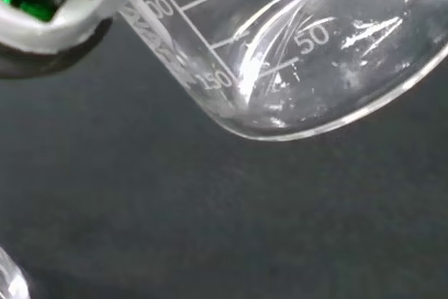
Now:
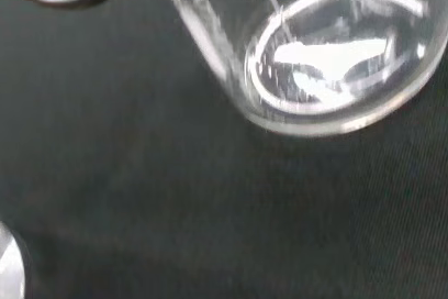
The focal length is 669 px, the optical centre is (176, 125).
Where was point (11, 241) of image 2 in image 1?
[17, 274]
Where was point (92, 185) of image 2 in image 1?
[94, 225]
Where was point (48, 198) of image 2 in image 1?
[52, 235]
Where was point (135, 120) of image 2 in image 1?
[135, 168]
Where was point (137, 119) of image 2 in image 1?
[137, 168]
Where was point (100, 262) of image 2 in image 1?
[100, 296]
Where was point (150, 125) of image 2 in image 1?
[149, 174]
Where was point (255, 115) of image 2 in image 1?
moved
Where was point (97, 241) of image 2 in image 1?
[98, 277]
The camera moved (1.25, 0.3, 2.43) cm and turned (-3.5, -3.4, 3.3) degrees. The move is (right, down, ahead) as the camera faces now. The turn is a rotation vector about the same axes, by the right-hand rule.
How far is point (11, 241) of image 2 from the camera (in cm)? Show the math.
Same point in image 1: (17, 274)
Lens distortion: small
Corrected for the turn = (17, 274) rotated by (3.5, 3.4, -3.3) degrees = (67, 238)
Disparity in x = 67 − 11 = 56 px
Pixels from centre = 67 − 176 = -109 px
Depth = (focal length × move right − pixels from centre × move ahead) ÷ disparity = (669 × 1.25 − (-109) × 2.43) ÷ 56 = (836.25 − (-264.87)) ÷ 56 = 1101.12 ÷ 56 = 19.7 cm
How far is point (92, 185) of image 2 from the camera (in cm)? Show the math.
Same point in image 1: (94, 225)
Lens distortion: small
Corrected for the turn = (94, 225) rotated by (3.5, 3.4, -3.3) degrees = (139, 186)
Disparity in x = 139 − 92 = 47 px
Pixels from centre = 139 − 176 = -37 px
Depth = (focal length × move right − pixels from centre × move ahead) ÷ disparity = (669 × 1.25 − (-37) × 2.43) ÷ 47 = (836.25 − (-89.91)) ÷ 47 = 926.16 ÷ 47 = 19.7 cm
